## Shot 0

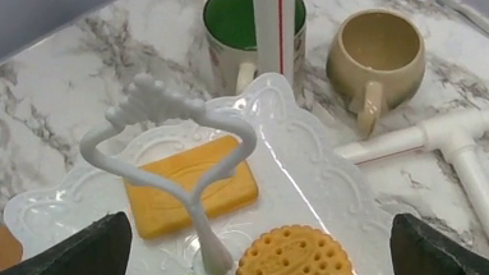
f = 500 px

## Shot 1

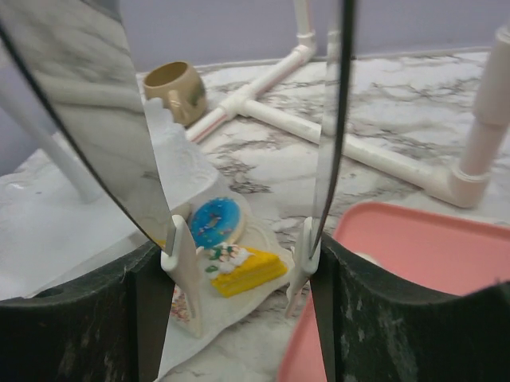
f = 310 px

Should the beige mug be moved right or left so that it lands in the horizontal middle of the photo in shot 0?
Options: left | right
left

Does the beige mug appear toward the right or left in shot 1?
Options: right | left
left

